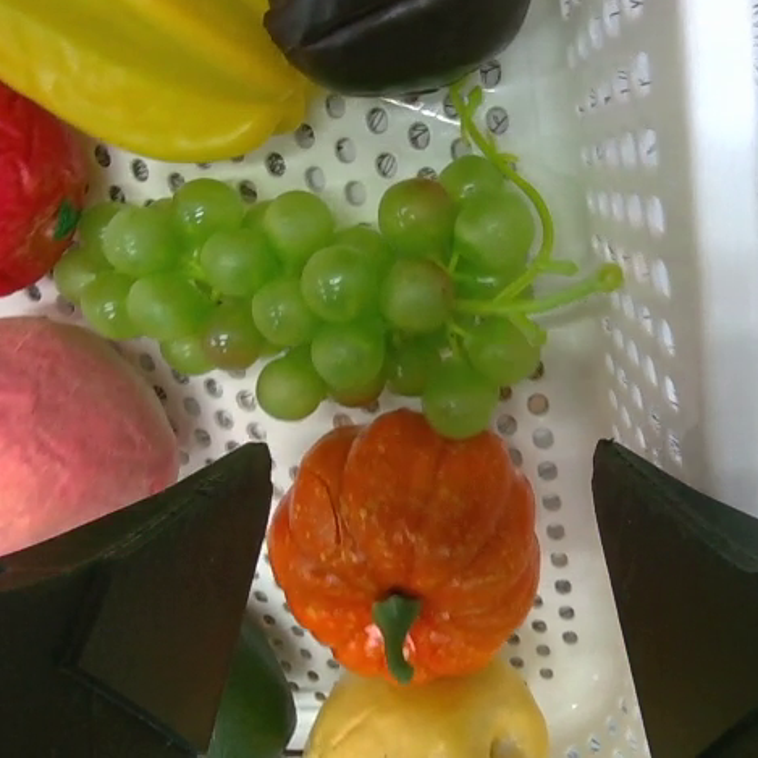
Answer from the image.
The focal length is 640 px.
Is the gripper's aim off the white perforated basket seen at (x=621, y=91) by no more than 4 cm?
no

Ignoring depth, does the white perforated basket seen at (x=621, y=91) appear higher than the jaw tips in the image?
yes

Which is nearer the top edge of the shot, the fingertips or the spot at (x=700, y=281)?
the spot at (x=700, y=281)

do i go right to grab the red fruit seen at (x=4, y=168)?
no

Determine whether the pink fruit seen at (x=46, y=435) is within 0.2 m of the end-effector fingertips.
yes

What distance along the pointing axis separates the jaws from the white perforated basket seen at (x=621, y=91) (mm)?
41

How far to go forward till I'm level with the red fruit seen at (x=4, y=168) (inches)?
2.0

